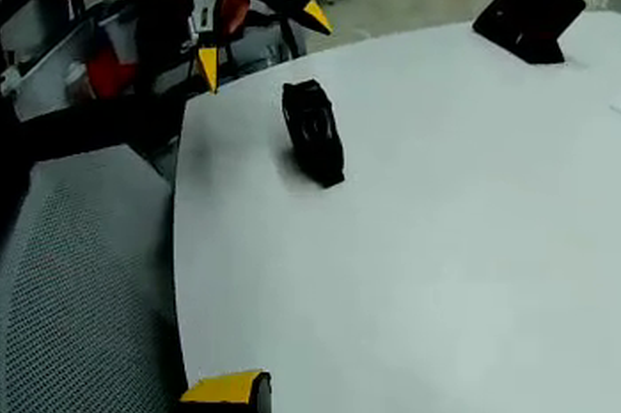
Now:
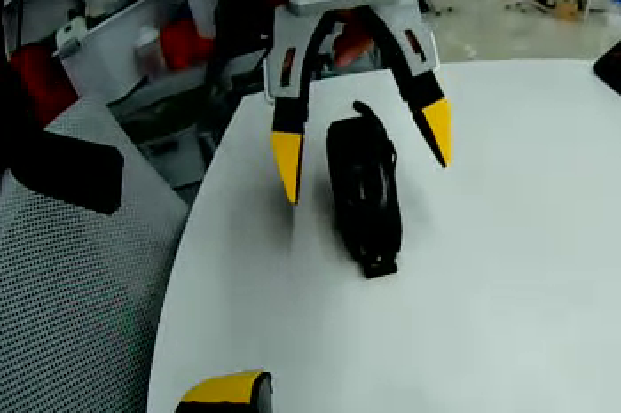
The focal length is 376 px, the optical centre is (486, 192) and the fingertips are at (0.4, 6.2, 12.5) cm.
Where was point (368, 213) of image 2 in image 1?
[319, 142]
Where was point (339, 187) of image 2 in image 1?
[295, 125]
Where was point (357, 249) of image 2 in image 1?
[313, 172]
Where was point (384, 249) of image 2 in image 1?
[331, 167]
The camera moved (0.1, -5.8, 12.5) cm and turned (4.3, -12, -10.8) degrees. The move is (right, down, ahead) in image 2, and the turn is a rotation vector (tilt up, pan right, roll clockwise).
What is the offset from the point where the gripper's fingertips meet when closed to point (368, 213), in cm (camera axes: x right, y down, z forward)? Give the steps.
Match in image 1: (319, 142)
Lens distortion: too large to triangulate
Estimated depth ≈ 24.5 cm
Right of the camera ≈ -8.0 cm
Down from the camera ≈ 1.4 cm
From the fingertips = (right, down, depth) - fingertips = (-8.0, 1.4, 24.5) - (0.4, 6.2, 12.5) = (-8.4, -4.8, 12.0) cm
Would closing now pinch that exact spot? no
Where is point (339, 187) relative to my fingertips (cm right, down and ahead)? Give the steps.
Match in image 1: (295, 125)
Lens distortion: too large to triangulate
Estimated depth ≈ 24.8 cm
Right of the camera ≈ -10.2 cm
Down from the camera ≈ -0.4 cm
From the fingertips = (right, down, depth) - fingertips = (-10.2, -0.4, 24.8) - (0.4, 6.2, 12.5) = (-10.6, -6.6, 12.3) cm
Would closing now pinch that exact spot? no
